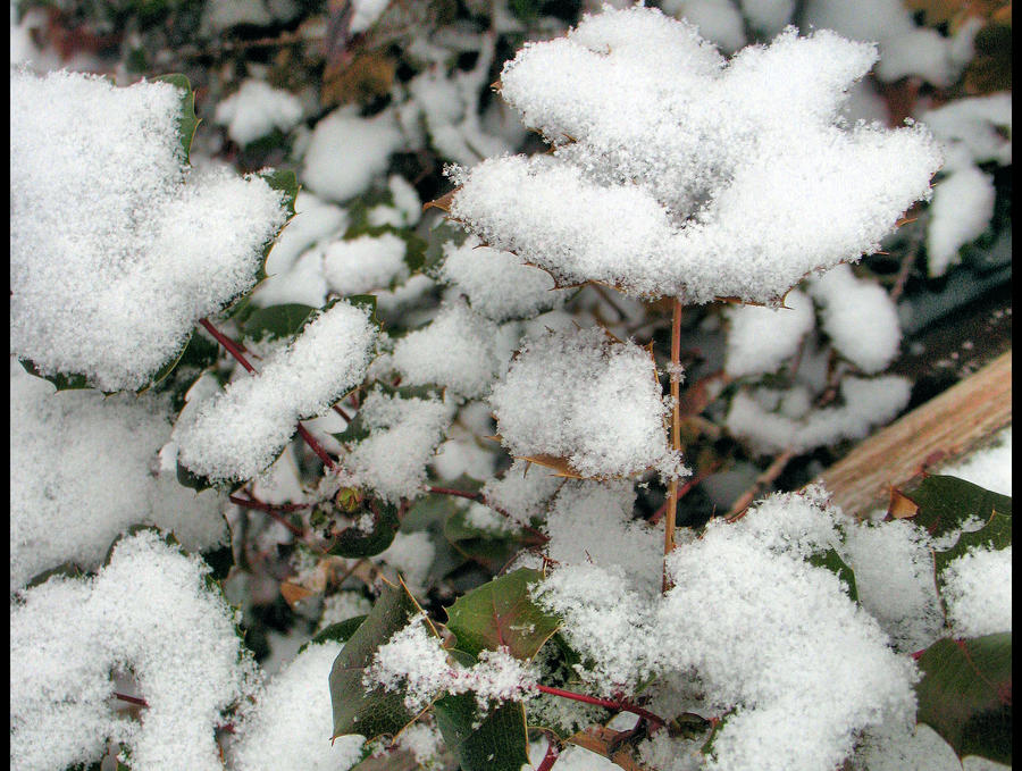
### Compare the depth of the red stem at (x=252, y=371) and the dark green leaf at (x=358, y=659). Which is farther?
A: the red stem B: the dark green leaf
A

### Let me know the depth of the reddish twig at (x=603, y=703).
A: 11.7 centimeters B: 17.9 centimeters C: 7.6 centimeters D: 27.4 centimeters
B

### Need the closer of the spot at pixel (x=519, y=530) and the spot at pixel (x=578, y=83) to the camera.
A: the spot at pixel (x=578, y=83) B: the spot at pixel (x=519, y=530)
A

